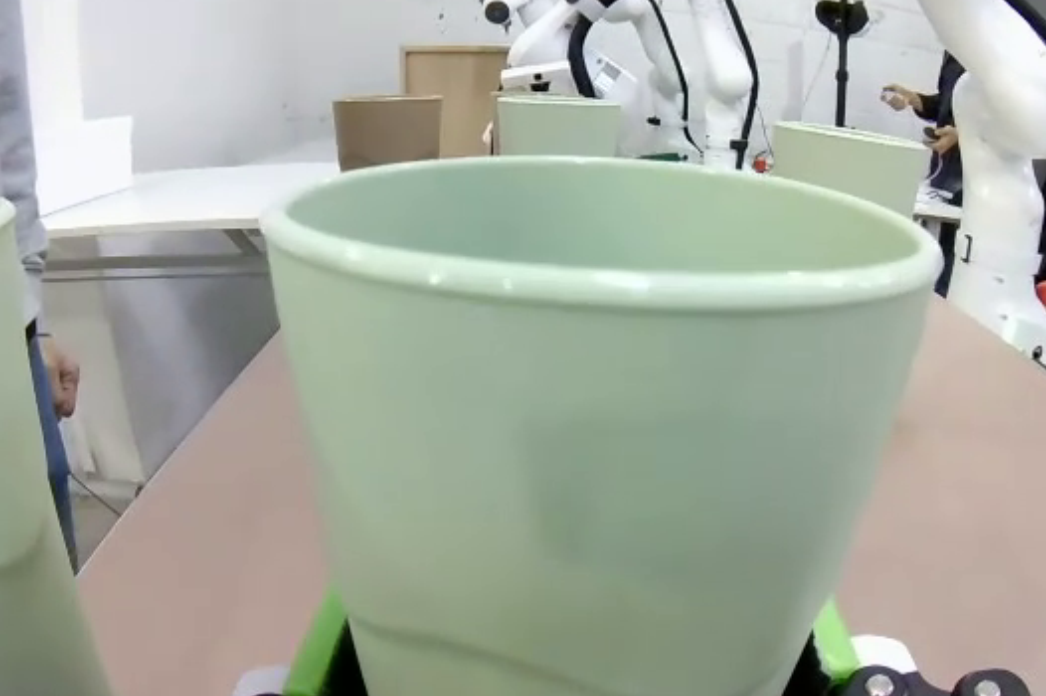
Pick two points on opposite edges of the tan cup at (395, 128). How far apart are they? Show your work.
True span ~ 8.0 cm
Edge pixels: (337, 135), (440, 124)
Apparent span = sqrt((440 - 337)**2 + (135 - 124)**2) = 104 px
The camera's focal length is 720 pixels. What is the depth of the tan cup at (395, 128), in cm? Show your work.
Depth = focal length * true span / apparent span = 720 * 8.0 / 104 = 55.4 cm
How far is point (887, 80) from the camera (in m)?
3.17
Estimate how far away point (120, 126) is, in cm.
120.4
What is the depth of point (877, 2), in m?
3.00
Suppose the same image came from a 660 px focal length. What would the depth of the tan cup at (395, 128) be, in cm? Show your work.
Depth = focal length * true span / apparent span = 660 * 8.0 / 104 = 50.8 cm
